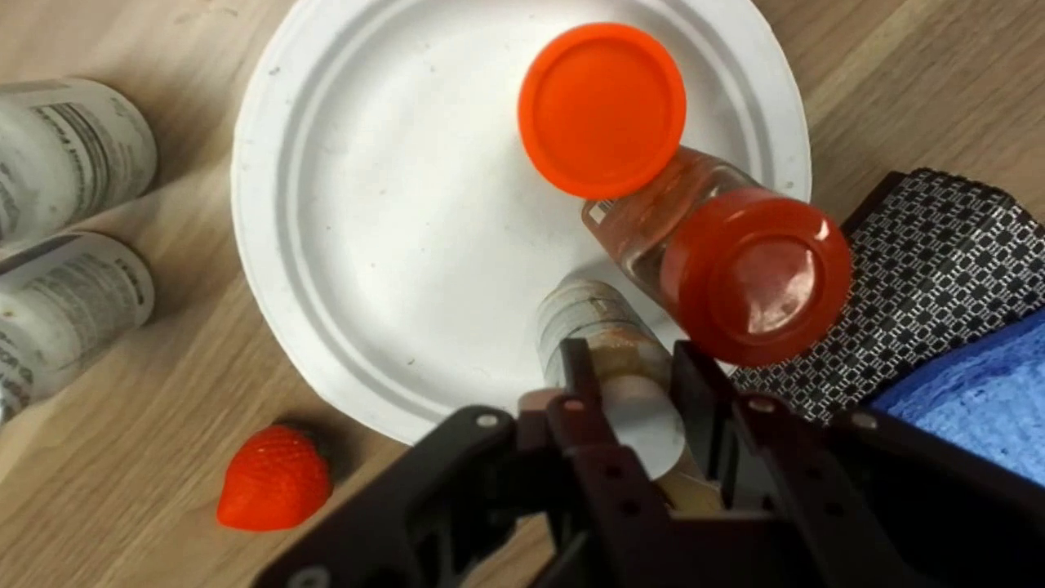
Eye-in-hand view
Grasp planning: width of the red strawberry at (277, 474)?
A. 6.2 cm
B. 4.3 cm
B.
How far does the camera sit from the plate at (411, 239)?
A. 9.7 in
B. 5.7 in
A.
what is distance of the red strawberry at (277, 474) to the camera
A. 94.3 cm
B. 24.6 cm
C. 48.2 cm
B.
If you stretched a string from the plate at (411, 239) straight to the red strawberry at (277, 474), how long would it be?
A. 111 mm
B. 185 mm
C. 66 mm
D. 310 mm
A.
